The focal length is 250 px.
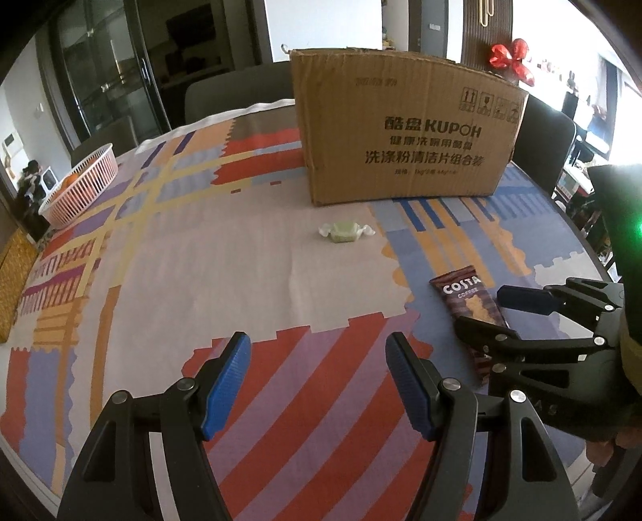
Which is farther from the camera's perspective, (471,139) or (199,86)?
(199,86)

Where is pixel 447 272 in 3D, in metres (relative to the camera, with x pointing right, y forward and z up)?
(0.110, 0.191, 0.000)

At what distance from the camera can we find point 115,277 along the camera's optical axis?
21.7 cm

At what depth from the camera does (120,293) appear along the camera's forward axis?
20.3 centimetres

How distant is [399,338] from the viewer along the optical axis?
106 millimetres

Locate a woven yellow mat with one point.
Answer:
(14, 281)

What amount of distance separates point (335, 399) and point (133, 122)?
6.198ft

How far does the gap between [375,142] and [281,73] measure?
2.115ft

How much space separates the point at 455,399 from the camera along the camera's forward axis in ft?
0.209

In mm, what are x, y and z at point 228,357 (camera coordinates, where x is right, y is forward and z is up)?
(-37, 94, -35)

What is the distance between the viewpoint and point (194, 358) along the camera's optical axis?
0.163 meters

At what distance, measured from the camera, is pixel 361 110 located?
0.162 m

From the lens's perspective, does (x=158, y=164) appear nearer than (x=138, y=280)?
No

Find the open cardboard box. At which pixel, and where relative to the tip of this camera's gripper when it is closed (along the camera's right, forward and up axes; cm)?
(405,132), offset (7.6, 4.9, 15.6)

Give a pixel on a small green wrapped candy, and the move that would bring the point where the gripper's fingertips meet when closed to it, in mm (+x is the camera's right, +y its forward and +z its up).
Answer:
(345,232), offset (24, 82, 70)

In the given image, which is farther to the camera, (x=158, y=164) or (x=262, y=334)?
(x=158, y=164)

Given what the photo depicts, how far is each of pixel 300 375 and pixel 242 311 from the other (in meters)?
0.068

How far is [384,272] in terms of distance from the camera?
0.641ft

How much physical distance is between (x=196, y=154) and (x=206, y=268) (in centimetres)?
29.2

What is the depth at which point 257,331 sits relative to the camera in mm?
174
